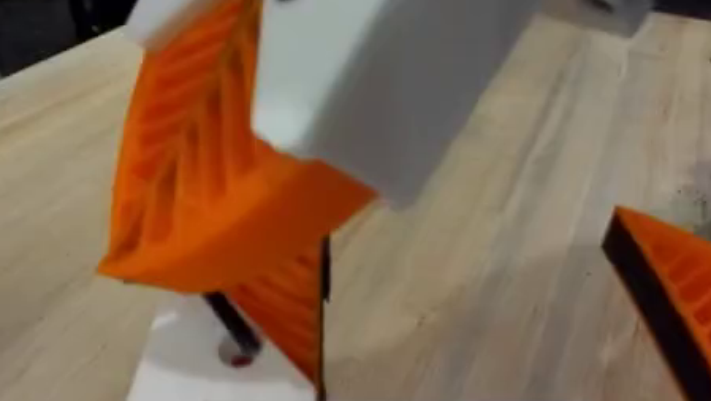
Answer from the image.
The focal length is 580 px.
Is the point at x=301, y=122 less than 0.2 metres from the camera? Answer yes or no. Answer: yes
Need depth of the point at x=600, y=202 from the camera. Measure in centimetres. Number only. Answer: 49.5
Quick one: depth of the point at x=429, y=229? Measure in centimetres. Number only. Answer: 45.4
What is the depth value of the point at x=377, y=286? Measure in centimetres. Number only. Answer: 40.2
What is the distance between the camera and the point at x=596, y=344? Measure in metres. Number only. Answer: 0.375
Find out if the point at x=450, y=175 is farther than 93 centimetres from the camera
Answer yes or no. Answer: no
